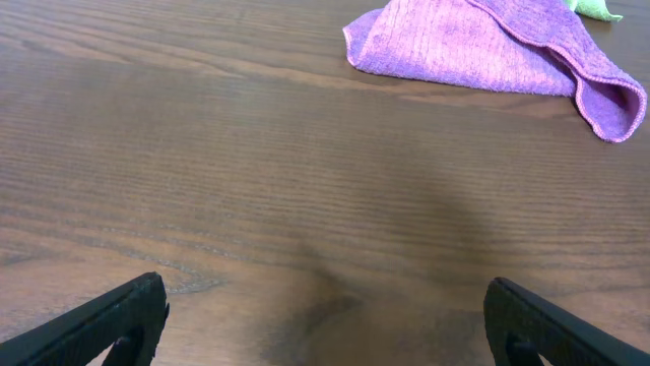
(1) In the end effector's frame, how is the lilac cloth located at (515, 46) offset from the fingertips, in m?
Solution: right by 0.185, then up by 0.059, then forward by 0.270
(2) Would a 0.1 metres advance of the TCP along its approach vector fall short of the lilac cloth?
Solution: Yep.
